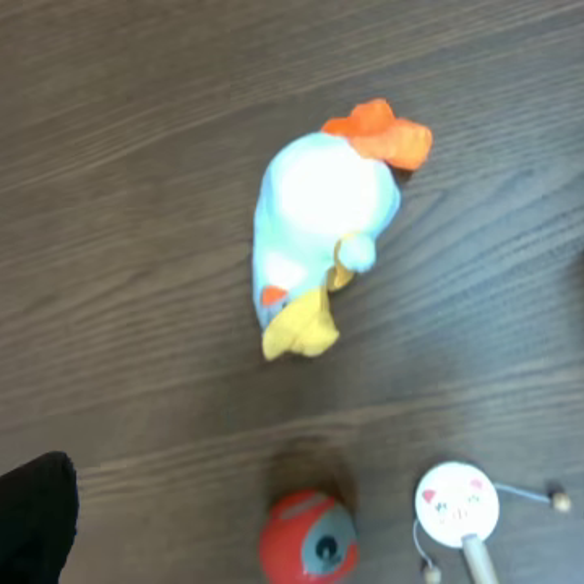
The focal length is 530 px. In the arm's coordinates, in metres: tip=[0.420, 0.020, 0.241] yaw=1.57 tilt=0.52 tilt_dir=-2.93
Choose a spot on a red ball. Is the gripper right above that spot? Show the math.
Red ball: pixel (307, 545)
Spot straight below the gripper: (381, 367)
Offset right in the picture ≈ -0.037 m
Offset up in the picture ≈ -0.094 m
Picture right, in the arm's axes = (cos(yaw), sin(yaw)) = (cos(1.57), sin(1.57)) = (0.001, 1.000)
Picture up, in the arm's axes = (-sin(yaw), cos(yaw)) = (-1.000, 0.001)
Move = offset right × picture right + offset up × picture up = -0.037 × (0.001, 1.000) + (-0.094) × (-1.000, 0.001) = (0.094, -0.037) m
Target = tip + move = (0.420, 0.020) + (0.094, -0.037) = (0.514, -0.017) m
Length of the move = √(0.094² + (-0.037)²) = 0.101 m
Lined up (within 0.02 m)? 0.101 ≥ 0.02, so no
